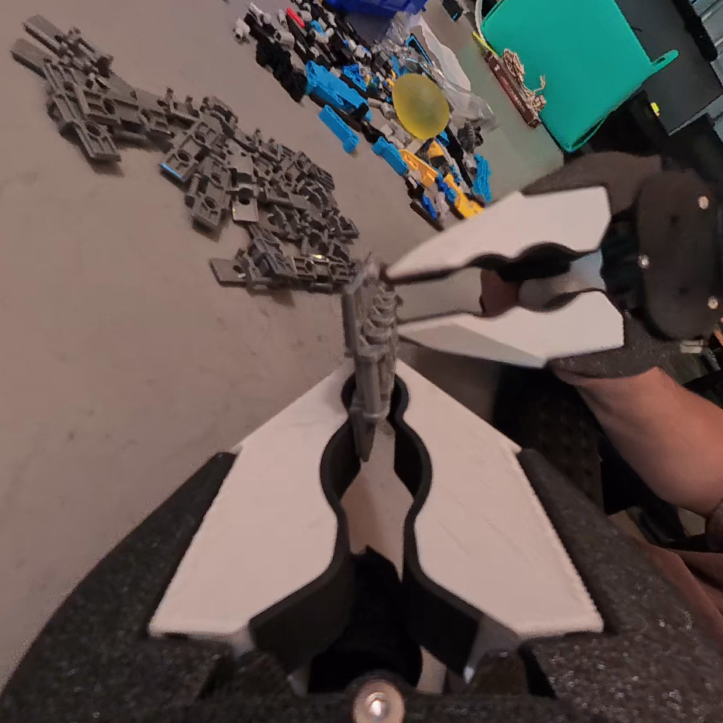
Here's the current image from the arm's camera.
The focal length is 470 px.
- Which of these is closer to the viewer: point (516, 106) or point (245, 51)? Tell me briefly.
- Closer: point (245, 51)
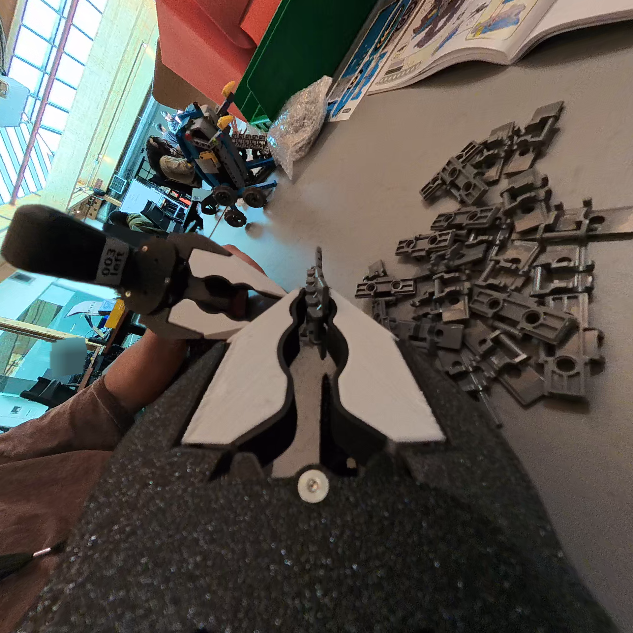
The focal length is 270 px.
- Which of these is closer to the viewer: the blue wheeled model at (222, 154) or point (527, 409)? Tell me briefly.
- Closer: point (527, 409)
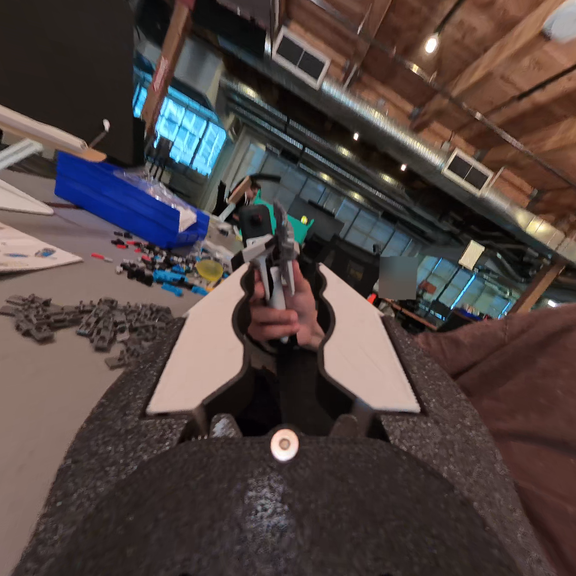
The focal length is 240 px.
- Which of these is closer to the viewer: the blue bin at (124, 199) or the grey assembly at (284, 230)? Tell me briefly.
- Closer: the grey assembly
